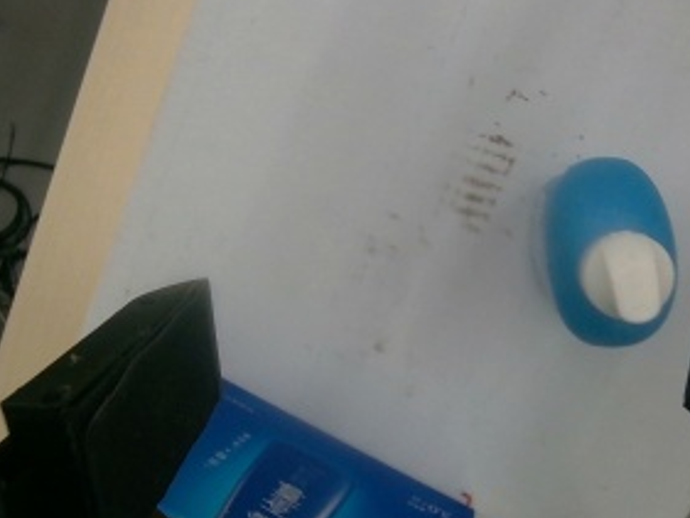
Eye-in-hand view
**How far back from the lens is the point at column 178, row 502? [cm]**
29.8 cm.

**How far back from the lens is the point at column 202, row 241? [cm]**
45.0 cm.

**How far back from the lens is the point at column 268, row 131? [cm]**
42.7 cm.

**How far back from the lens is the point at column 649, row 109? [cm]**
34.7 cm.

**How far back from the lens is the point at column 6, row 42? [cm]**
131.2 cm.

**How far back from the lens is the point at column 467, row 204? [cm]**
38.7 cm.

**How far into the scene is the point at column 55, row 187, counting from the camera? [cm]**
50.5 cm.

